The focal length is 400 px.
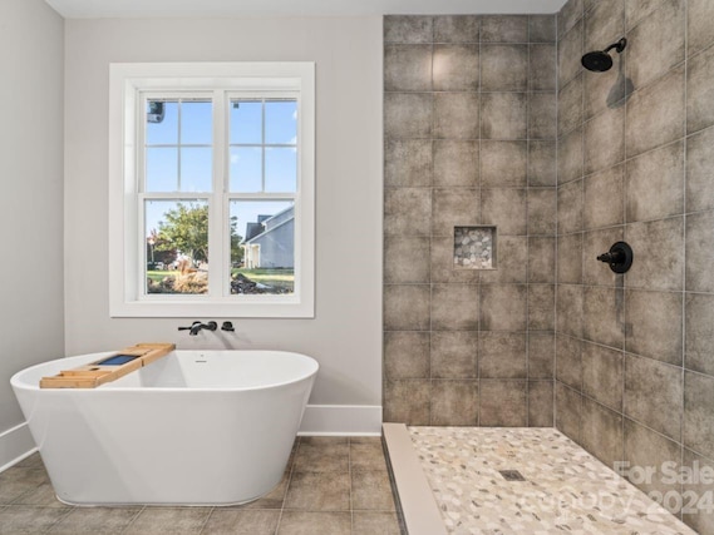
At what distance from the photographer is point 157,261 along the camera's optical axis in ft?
9.08

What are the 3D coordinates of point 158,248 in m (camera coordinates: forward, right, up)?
(2.77, -1.42, 0.13)

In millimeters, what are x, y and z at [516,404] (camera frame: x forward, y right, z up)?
(2610, 1029, -887)

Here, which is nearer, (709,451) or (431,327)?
(709,451)

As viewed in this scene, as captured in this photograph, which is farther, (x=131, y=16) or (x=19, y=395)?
(x=131, y=16)

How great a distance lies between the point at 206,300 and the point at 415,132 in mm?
1802

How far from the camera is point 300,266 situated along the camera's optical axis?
266cm

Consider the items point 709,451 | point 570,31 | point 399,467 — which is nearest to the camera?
point 709,451

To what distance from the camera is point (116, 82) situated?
2545 mm

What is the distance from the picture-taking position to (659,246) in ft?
5.75

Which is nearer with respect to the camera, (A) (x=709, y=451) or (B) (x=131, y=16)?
(A) (x=709, y=451)

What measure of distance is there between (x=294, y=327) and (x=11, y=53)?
7.40 ft

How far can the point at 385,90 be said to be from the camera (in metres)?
2.56

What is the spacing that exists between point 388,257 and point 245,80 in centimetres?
151

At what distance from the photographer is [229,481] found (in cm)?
177

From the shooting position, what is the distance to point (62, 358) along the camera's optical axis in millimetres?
2324

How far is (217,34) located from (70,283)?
6.29 ft

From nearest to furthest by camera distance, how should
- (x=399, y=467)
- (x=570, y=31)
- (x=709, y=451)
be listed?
(x=709, y=451)
(x=399, y=467)
(x=570, y=31)

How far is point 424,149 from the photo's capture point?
8.42 feet

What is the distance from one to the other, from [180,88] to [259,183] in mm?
839

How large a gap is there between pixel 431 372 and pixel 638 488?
1129 mm

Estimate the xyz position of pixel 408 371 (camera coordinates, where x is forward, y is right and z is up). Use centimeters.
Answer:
(258, 33, -68)

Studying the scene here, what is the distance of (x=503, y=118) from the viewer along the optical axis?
259 centimetres
